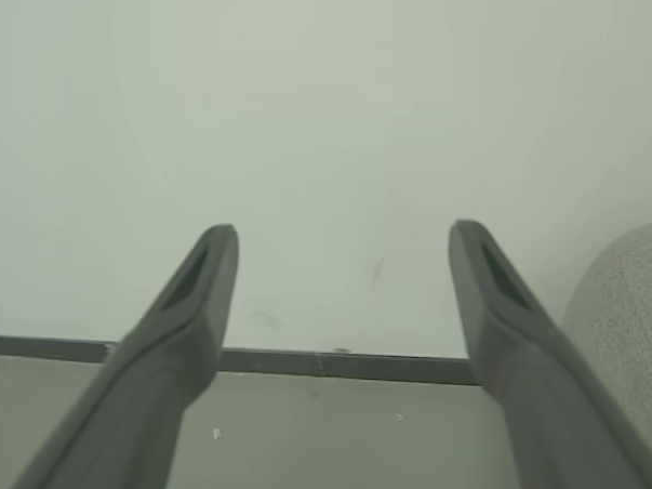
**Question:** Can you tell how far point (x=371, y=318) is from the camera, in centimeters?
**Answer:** 69.6

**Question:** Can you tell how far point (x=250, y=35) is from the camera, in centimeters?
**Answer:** 51.7

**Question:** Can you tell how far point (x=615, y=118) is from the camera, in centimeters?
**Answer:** 48.0

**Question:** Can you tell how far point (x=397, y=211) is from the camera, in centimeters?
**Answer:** 59.2

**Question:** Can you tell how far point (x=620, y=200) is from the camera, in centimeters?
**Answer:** 52.4

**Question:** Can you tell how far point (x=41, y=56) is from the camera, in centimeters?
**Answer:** 58.8

